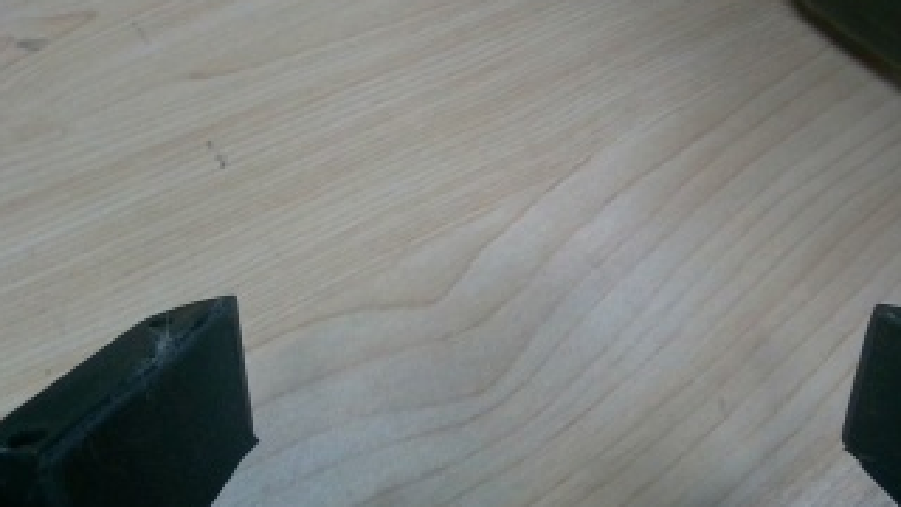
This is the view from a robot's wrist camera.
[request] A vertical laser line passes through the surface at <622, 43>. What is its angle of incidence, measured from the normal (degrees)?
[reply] 0
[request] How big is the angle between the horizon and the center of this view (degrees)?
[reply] 55
